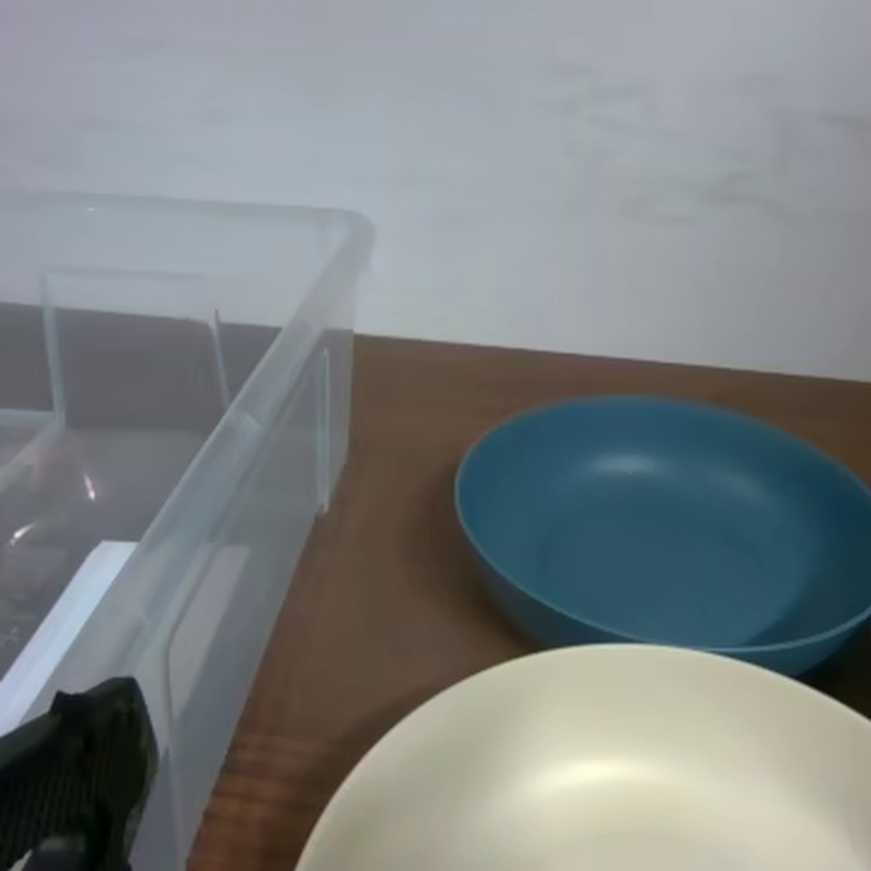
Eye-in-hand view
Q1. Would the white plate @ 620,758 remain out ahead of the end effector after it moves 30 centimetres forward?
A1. No

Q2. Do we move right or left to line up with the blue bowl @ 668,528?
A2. Right

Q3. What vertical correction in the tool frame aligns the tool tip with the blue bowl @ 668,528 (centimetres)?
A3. 15.1 centimetres down

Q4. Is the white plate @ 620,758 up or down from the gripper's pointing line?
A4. Down

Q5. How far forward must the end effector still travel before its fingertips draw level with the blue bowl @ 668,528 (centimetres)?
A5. 29.1 centimetres

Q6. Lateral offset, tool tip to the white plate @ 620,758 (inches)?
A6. 1.2 inches to the right

